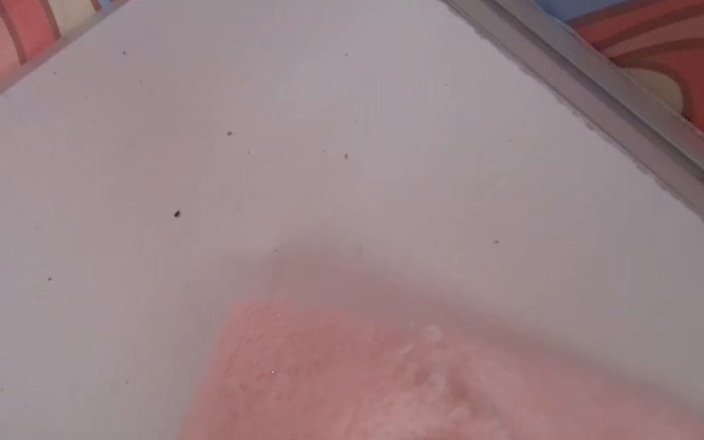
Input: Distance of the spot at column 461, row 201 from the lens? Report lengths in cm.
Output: Maybe 19.1 centimeters.
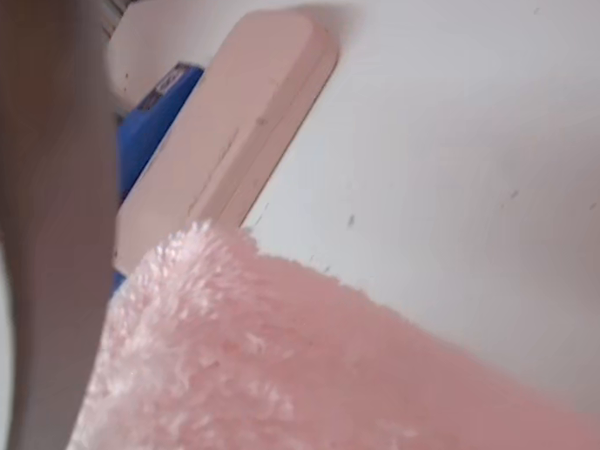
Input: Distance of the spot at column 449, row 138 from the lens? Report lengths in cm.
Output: Maybe 29.1 centimeters.
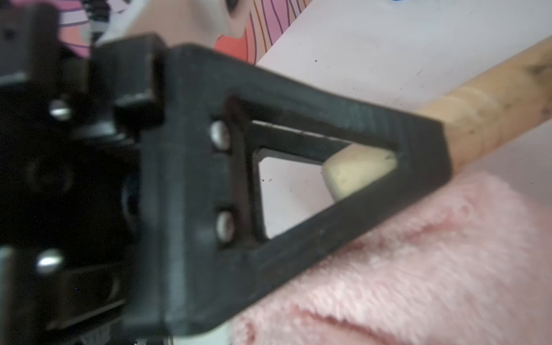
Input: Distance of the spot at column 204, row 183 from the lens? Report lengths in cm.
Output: Maybe 5.4 centimeters.
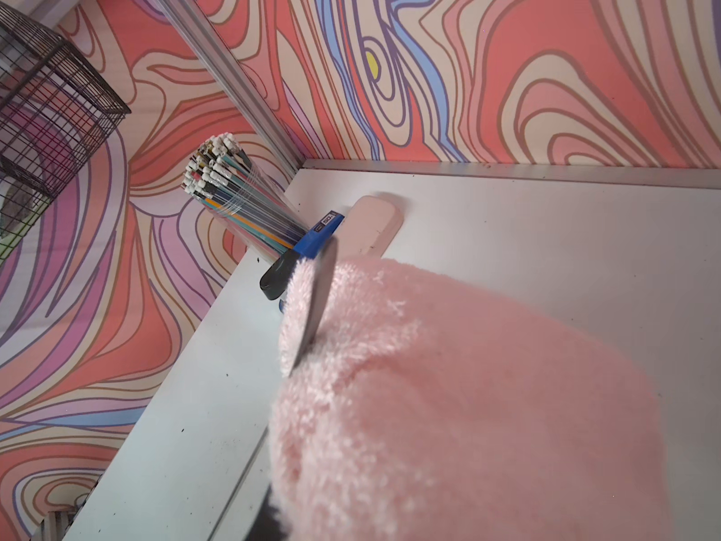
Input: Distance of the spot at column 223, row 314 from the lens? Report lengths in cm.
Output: Maybe 48.9 centimeters.
